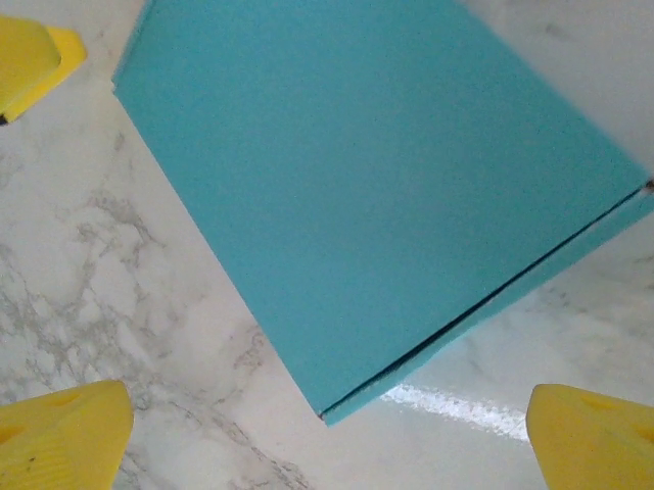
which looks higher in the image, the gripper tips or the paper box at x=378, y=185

the paper box at x=378, y=185

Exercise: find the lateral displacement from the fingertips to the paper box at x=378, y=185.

16 mm right

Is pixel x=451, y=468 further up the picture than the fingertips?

no

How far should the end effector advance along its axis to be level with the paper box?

61 mm

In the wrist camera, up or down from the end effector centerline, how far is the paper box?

35 mm up

